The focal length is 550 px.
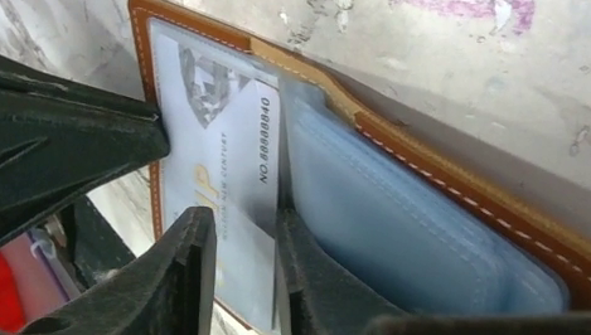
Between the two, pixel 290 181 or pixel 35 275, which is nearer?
pixel 290 181

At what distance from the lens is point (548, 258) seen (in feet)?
0.307

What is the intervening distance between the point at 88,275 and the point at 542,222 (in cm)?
32.7

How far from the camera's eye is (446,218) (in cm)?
10.2

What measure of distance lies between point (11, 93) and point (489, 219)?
0.133 m

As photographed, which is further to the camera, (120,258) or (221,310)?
(120,258)

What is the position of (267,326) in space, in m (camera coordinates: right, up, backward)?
(-0.009, -0.050, -0.174)

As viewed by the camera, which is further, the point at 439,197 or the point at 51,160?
the point at 51,160

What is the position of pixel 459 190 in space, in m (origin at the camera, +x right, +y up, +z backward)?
(0.030, -0.004, -0.102)

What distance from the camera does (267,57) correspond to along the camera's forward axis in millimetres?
130

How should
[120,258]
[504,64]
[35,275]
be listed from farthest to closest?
[35,275] > [120,258] > [504,64]

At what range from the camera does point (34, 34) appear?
0.261 meters

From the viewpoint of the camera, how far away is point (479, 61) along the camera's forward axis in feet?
0.302

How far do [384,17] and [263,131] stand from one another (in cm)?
4.7

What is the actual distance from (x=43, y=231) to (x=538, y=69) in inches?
16.41

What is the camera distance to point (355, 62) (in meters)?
0.112

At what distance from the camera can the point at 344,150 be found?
115 mm

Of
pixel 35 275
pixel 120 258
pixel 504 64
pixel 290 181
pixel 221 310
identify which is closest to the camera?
pixel 504 64

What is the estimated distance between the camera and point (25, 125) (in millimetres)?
154

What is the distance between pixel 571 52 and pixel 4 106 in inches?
5.55

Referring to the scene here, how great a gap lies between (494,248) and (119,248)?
241 mm

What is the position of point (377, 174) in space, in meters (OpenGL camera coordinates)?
(0.016, -0.001, -0.110)

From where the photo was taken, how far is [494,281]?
0.317 ft
